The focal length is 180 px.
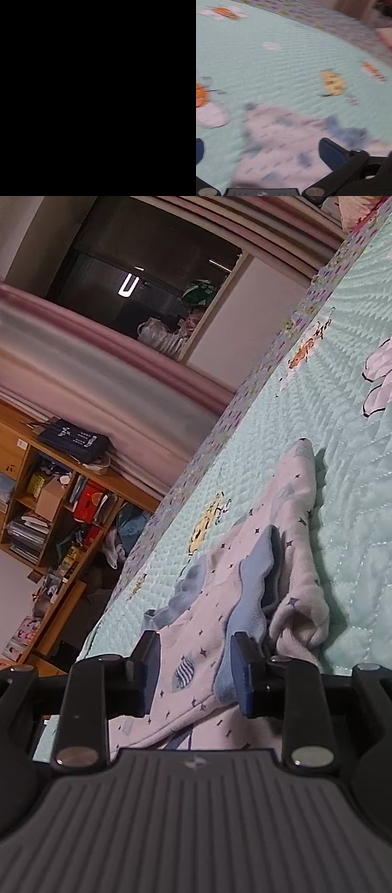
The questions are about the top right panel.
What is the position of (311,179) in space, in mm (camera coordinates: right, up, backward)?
(25, -106, -222)

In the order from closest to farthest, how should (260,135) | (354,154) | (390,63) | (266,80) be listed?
1. (354,154)
2. (260,135)
3. (266,80)
4. (390,63)

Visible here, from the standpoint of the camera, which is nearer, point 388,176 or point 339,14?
point 388,176

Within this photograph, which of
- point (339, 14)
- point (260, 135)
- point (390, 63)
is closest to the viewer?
point (260, 135)

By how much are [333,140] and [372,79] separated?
15.22 inches

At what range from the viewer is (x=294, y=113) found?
0.31 metres

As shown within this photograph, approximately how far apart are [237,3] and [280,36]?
28.3cm

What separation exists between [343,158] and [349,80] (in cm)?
42.3

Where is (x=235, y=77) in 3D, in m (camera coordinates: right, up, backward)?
(-0.106, 0.039, -0.321)

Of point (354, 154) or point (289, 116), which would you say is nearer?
point (354, 154)

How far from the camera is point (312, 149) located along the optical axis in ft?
0.87

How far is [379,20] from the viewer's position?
75.85 inches

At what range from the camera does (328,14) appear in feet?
3.64

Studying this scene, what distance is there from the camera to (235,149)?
0.22m

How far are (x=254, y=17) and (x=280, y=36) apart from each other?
0.14 metres

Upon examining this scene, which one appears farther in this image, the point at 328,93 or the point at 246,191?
the point at 328,93

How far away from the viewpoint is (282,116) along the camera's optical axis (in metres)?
0.29

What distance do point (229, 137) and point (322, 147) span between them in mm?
145

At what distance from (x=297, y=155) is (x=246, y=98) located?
0.13m

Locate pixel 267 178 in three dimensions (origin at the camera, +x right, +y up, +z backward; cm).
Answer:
(-2.8, -9.4, -19.8)

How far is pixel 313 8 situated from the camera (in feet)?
3.49

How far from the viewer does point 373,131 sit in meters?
0.38

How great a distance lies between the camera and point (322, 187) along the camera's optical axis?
66 mm
